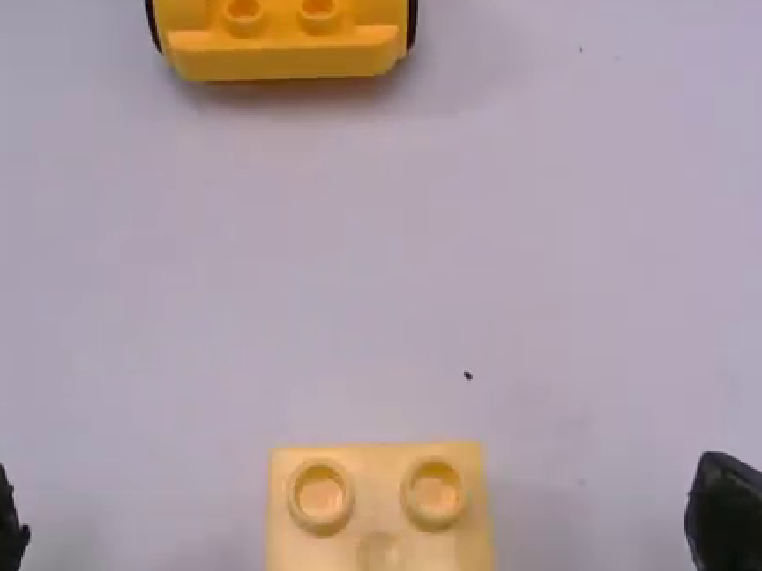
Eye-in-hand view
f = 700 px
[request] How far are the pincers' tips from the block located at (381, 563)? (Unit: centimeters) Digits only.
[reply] 1.0
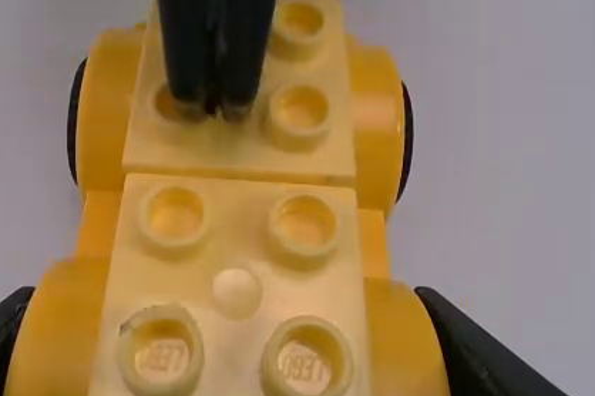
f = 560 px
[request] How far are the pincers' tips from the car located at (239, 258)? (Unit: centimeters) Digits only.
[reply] 3.1
